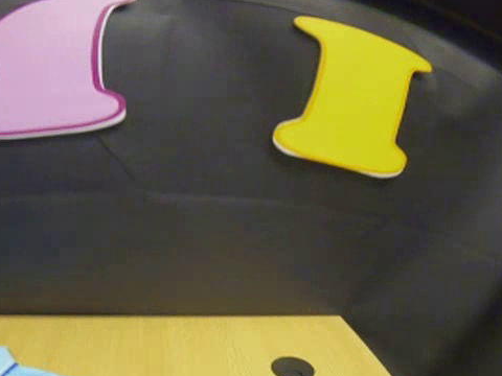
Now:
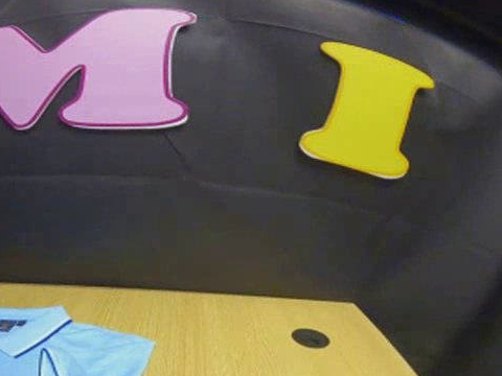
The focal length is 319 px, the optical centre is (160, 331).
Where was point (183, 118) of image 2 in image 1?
[119, 115]
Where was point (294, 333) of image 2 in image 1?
[271, 361]
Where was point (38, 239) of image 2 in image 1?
out of view
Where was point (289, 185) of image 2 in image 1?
[260, 190]
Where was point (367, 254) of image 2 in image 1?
[354, 263]
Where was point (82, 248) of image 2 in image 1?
[23, 276]
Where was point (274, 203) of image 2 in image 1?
[242, 211]
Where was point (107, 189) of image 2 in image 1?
[40, 210]
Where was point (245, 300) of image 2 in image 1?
[213, 323]
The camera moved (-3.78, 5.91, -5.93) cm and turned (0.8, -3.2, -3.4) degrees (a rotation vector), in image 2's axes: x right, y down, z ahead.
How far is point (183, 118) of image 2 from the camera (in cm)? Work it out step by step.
Same point in image 1: (119, 115)
Lens distortion: too large to triangulate
Depth ≈ 29.9 cm
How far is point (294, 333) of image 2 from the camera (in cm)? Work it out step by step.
Same point in image 1: (271, 361)
Lens distortion: too large to triangulate
Depth ≈ 44.5 cm
